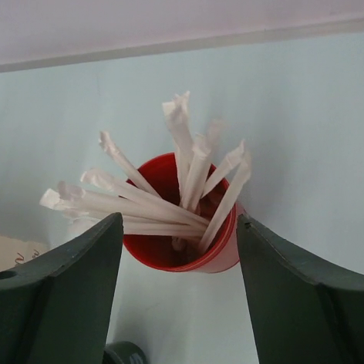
fingers to the red cup near x=186, y=248 how far
(A) 246 mm (B) 128 mm
(A) 246 mm
